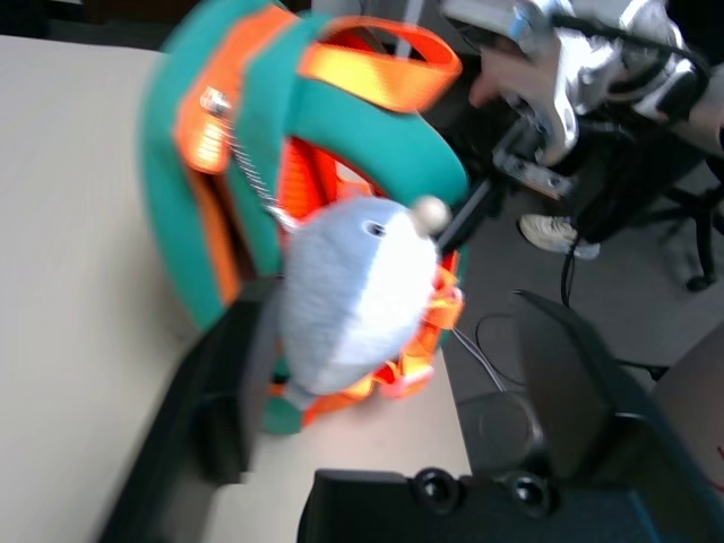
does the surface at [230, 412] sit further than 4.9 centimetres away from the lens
yes

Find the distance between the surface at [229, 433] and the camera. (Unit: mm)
85 millimetres

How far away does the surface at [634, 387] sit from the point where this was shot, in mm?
84 millimetres

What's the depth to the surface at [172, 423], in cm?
7 centimetres

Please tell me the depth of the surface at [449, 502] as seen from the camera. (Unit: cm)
6 centimetres

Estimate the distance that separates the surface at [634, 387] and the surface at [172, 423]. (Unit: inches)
3 inches

